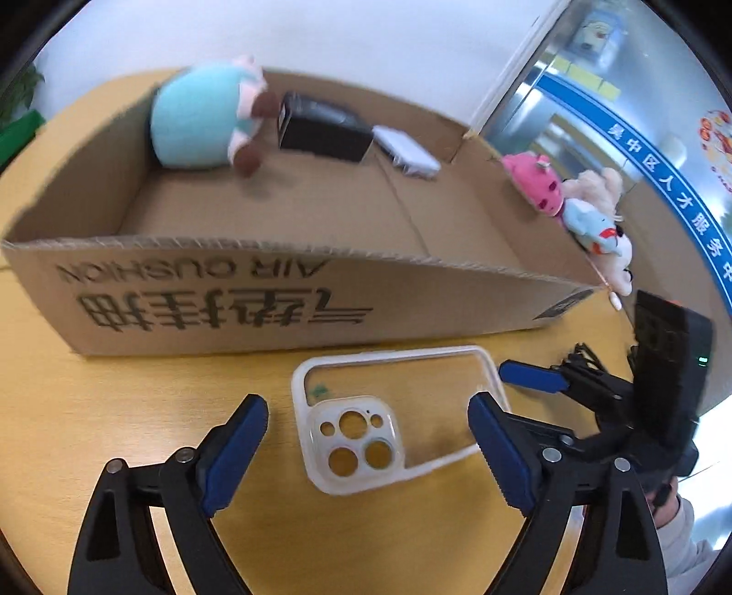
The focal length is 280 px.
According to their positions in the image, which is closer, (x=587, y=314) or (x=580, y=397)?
(x=580, y=397)

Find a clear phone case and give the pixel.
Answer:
(393,416)

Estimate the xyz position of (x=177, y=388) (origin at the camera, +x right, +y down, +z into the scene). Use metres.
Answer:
(-0.100, 0.038, 0.122)

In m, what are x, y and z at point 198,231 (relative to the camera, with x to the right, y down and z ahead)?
(-0.119, -0.060, 0.167)

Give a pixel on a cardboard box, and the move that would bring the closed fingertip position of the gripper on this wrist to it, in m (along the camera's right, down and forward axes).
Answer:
(219,298), offset (-0.054, -0.042, -0.036)

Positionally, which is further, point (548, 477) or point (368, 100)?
point (368, 100)

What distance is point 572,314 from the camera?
1.140 feet

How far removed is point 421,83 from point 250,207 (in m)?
0.934

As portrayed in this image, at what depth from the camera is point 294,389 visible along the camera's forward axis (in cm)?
14.6

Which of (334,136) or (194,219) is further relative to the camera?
(334,136)

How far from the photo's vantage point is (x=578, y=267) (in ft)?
0.840

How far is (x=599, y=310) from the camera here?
0.430 meters

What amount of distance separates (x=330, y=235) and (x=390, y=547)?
21.7cm

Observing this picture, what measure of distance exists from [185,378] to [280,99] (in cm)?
35.9

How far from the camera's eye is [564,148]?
681 mm

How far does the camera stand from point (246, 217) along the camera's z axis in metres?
0.191

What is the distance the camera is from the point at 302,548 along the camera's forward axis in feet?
0.335

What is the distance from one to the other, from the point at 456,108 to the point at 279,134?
0.925 metres

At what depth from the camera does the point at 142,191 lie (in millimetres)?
163
